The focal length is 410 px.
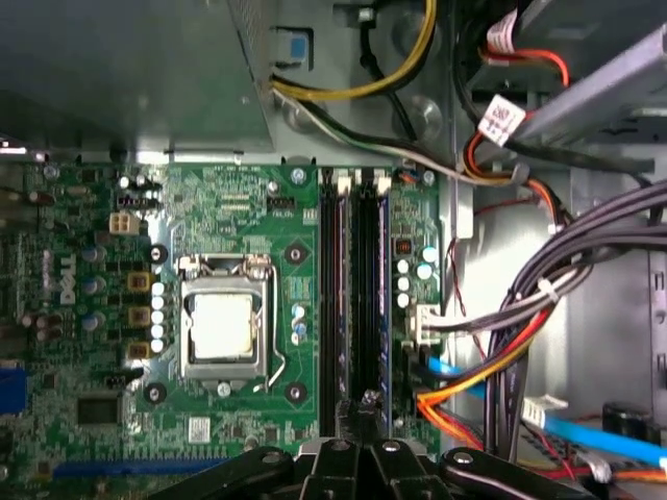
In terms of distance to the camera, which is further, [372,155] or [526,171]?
[372,155]

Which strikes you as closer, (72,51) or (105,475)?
(72,51)

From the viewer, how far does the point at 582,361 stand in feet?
0.835

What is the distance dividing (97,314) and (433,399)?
17.8 cm

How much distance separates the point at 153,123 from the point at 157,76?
0.168ft

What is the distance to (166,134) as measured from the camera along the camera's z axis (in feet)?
0.669

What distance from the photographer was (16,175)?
0.711 ft

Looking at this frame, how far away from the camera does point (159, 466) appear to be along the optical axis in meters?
0.215

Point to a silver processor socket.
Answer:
(221, 328)

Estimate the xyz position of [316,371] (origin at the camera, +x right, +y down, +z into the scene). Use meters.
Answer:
(-0.009, 0.063, 0.226)

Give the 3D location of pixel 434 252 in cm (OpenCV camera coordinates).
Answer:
(5.6, -0.2, 22.5)

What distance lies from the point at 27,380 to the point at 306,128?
20.4cm

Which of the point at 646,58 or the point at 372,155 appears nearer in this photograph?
the point at 646,58

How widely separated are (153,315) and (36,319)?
0.206 feet

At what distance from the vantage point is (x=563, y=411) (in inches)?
9.93

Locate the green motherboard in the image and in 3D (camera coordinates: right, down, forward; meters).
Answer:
(241,208), at (-0.050, -0.026, 0.226)

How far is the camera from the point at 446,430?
192mm

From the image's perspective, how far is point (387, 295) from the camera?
0.689 feet

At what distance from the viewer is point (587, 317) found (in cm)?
25.6
